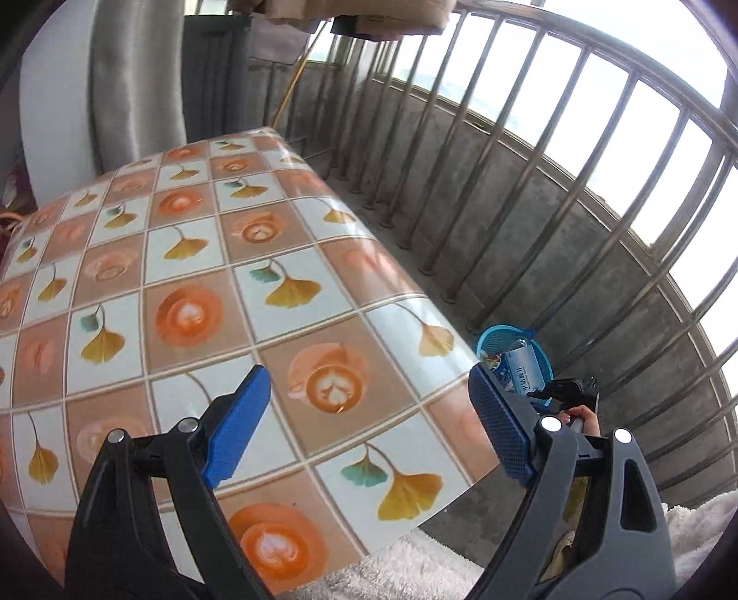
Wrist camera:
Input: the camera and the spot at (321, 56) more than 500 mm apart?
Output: yes
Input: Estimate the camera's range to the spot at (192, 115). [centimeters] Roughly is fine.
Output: 63 cm
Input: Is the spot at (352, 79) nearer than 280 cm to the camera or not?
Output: yes
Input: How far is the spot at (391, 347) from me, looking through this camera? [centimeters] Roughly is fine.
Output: 24 cm
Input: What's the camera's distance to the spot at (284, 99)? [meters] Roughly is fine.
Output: 1.02 m
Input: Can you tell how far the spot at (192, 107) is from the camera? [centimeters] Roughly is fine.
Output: 61 cm
